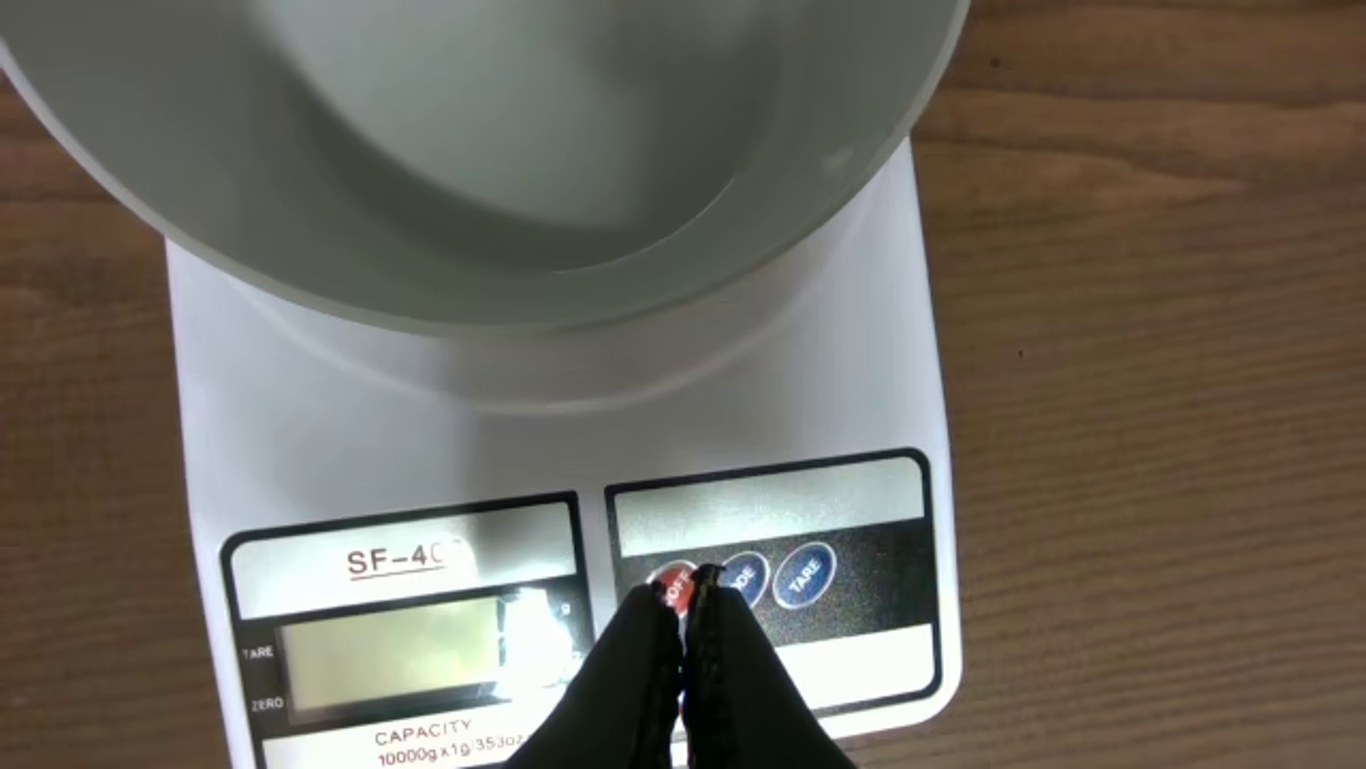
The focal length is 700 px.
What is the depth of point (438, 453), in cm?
13.5
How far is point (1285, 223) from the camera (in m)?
0.18
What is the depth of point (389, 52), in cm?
12.0
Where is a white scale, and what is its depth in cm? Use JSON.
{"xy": [449, 483], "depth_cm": 13.6}
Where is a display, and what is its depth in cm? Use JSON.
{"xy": [400, 652], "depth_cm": 13.7}
